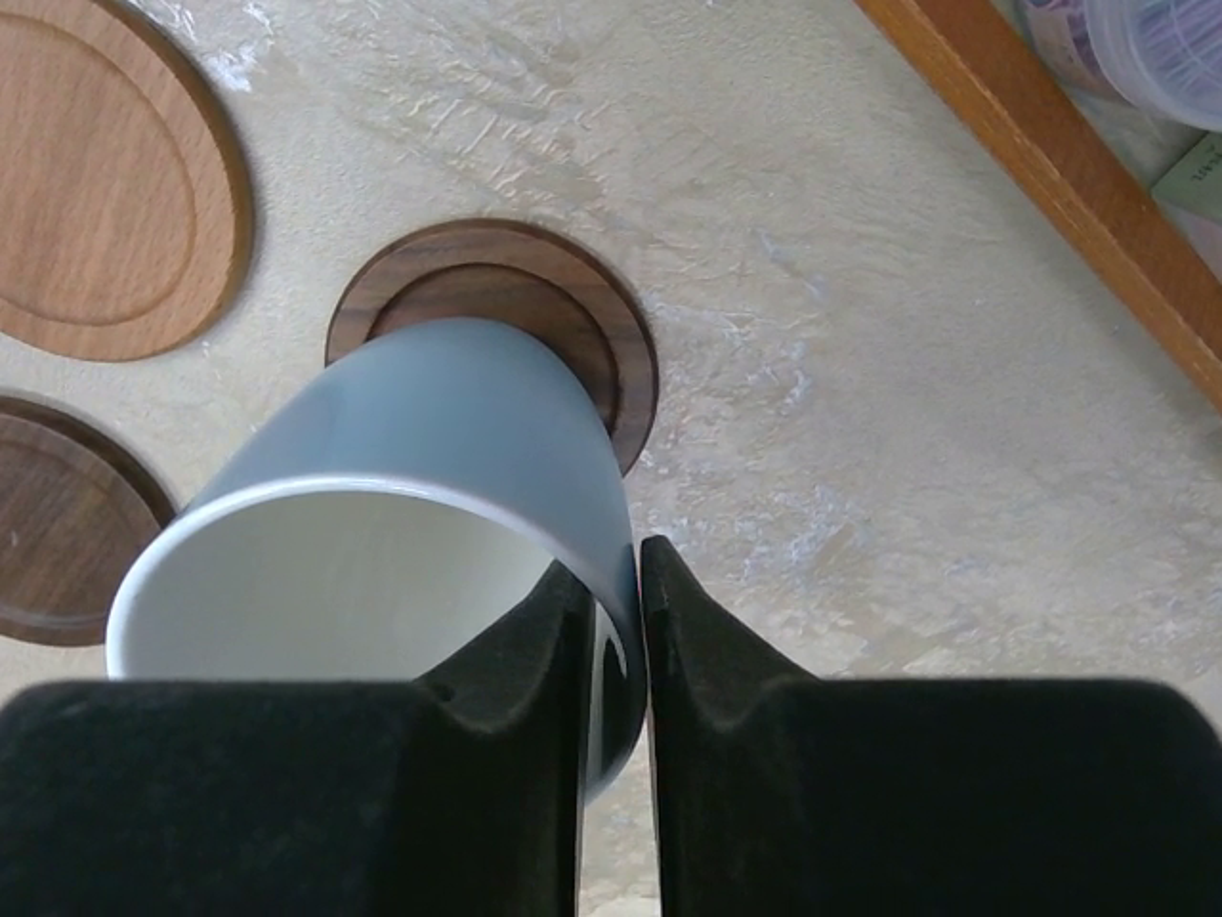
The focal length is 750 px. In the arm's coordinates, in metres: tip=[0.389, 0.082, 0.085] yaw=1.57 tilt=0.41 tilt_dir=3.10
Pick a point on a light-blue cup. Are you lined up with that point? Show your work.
Light-blue cup: pixel (413, 491)
Spot straight below the gripper: (617, 548)
Offset right in the image ≈ -0.027 m
Offset up in the image ≈ 0.035 m
Image right, in the arm's axes = (cos(yaw), sin(yaw)) = (cos(1.57), sin(1.57)) = (0.001, 1.000)
Image up, in the arm's axes = (-sin(yaw), cos(yaw)) = (-1.000, 0.001)
Move = offset right × image right + offset up × image up = -0.027 × (0.001, 1.000) + 0.035 × (-1.000, 0.001) = (-0.035, -0.027) m
Goal = tip + move = (0.389, 0.082) + (-0.035, -0.027) = (0.354, 0.055) m
Distance to move = √((-0.035)² + (-0.027)²) = 0.044 m
Lined up (within 0.02 m)? 0.044 ≥ 0.02, so no
